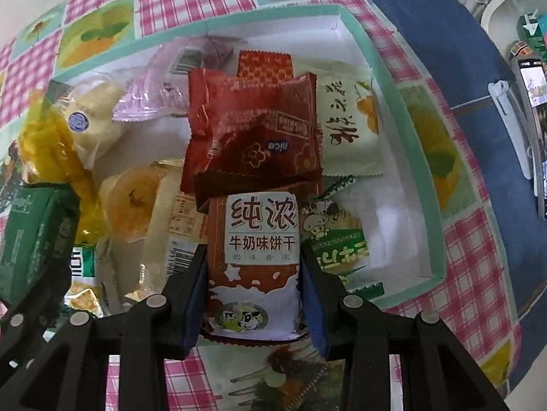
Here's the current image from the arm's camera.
If a strip of tape covers one side edge of the picture far enough to hide the brown-and-white milk biscuit pack located at 257,257 but not the white pack located at 349,119, which edge is it on: right or left? Answer in JSON.
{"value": "left"}
To drag a cursor across this photo from the brown-and-white milk biscuit pack located at 257,257 to the pink pack located at 164,81, which way would you move the mouse, right or left? Answer in JSON.
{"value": "left"}
If the robot finishes with the pink pack located at 164,81 and moves on to the white pack located at 349,119, is its sideways motion in the image to the right or left? Answer in JSON.
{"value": "right"}
Suppose you stand behind the camera facing the same way. Which shoulder, right or left, is the box located at 410,152 closer to? Answer in JSON.
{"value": "right"}
In a depth image where larger numbers mean farther from the camera, which would have the larger value, the white pack located at 349,119 or the brown-and-white milk biscuit pack located at 257,257? Answer in JSON.
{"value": "the white pack"}
If the lens is focused on the brown-and-white milk biscuit pack located at 257,257, should I tell the photographer to turn the focus farther or nearer to sharpen the white pack located at 349,119? Answer in JSON.
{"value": "farther"}
